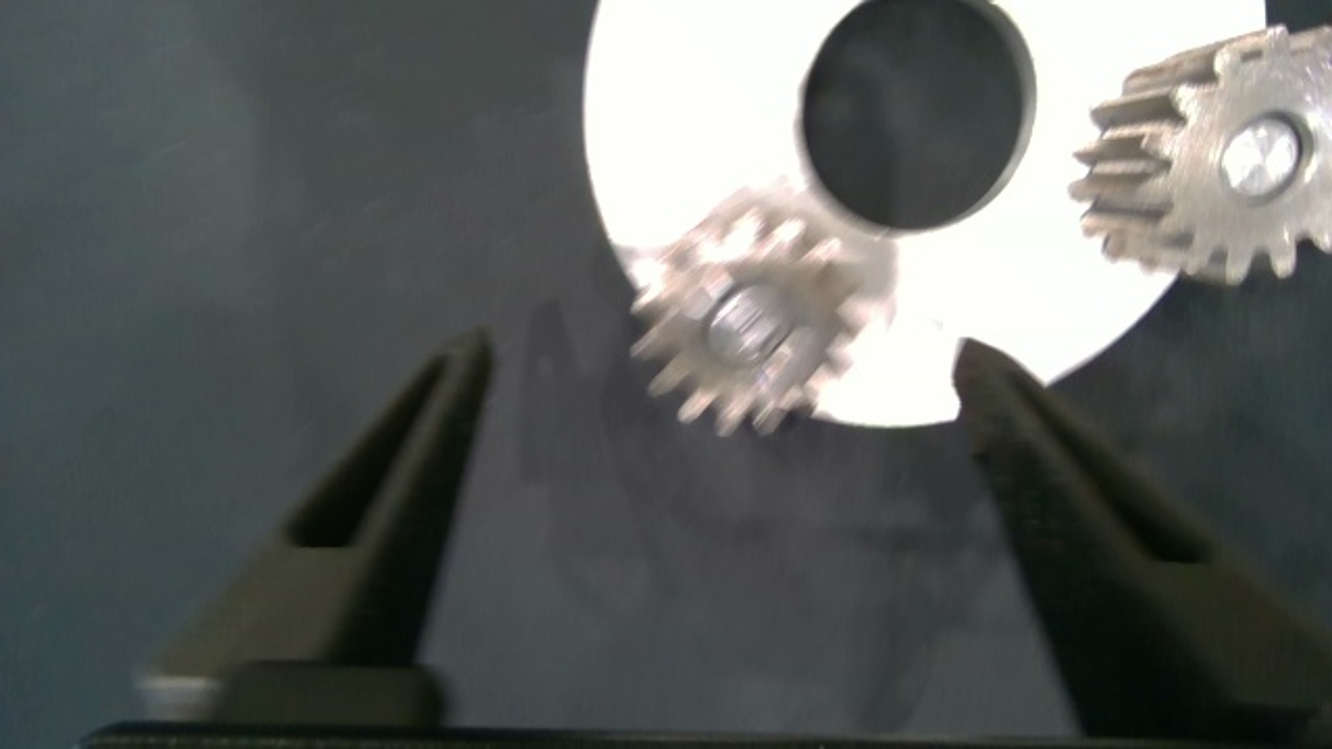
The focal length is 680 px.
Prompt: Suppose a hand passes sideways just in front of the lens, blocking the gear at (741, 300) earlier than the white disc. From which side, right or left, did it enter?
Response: left

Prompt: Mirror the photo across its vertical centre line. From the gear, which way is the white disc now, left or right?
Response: left

